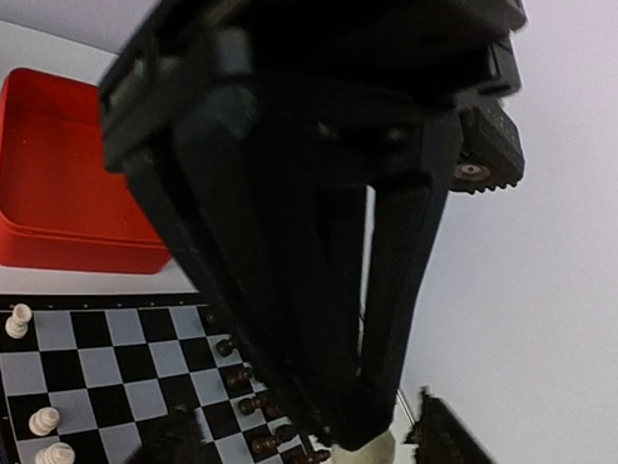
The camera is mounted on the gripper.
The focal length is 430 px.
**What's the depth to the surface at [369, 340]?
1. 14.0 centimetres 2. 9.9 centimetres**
2

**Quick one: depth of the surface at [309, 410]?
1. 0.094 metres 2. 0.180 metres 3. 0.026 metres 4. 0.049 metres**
1

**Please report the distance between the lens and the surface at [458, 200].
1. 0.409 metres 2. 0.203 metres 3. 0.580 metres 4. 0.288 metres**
3

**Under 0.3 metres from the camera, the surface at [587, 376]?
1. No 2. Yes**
1

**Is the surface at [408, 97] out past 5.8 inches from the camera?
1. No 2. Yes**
1

